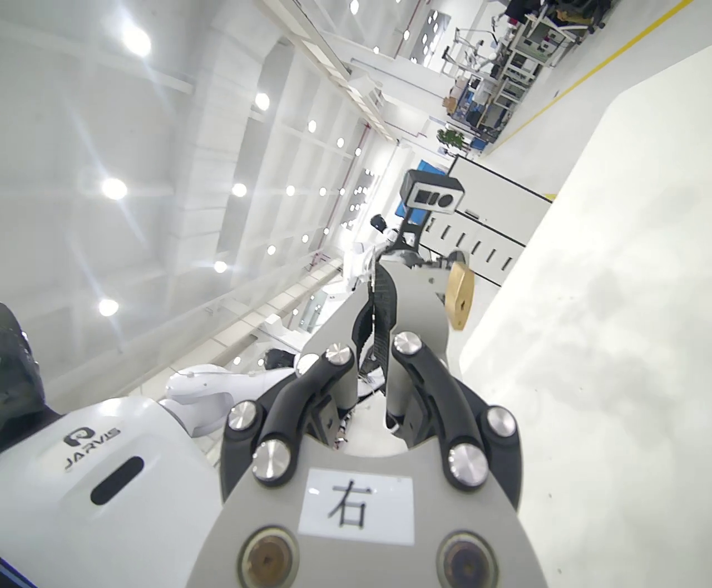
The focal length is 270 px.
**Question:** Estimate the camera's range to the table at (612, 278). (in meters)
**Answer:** Roughly 0.279 m.

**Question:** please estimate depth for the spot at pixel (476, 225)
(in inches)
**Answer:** 78.0 in, roughly.

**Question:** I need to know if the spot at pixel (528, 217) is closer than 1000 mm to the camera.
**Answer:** no

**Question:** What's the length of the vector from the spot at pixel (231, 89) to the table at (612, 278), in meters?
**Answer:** They're about 4.112 m apart.

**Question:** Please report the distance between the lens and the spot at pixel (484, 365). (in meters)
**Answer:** I'd say 0.484 m.

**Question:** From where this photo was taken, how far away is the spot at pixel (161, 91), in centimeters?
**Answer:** 255.4 cm, roughly.

